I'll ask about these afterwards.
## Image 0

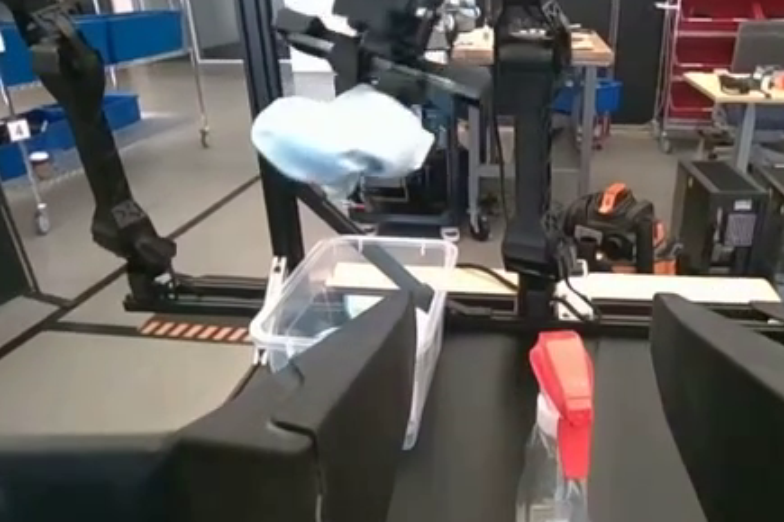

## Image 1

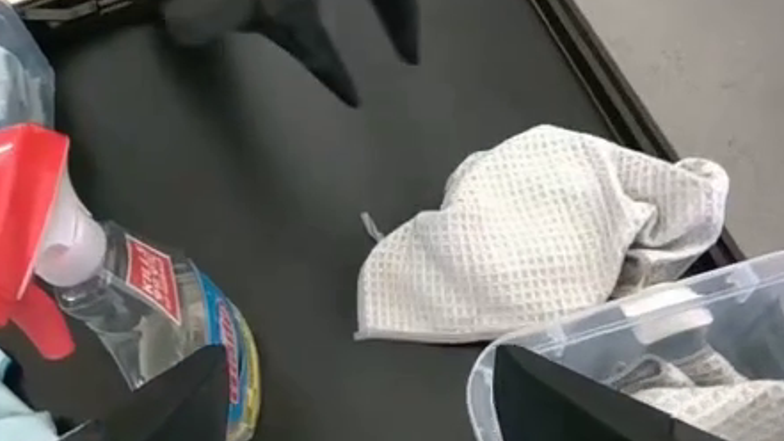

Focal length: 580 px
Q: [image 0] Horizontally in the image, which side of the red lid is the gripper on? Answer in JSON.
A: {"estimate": "left"}
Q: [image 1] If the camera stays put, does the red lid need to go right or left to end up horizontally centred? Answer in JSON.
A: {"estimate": "right"}
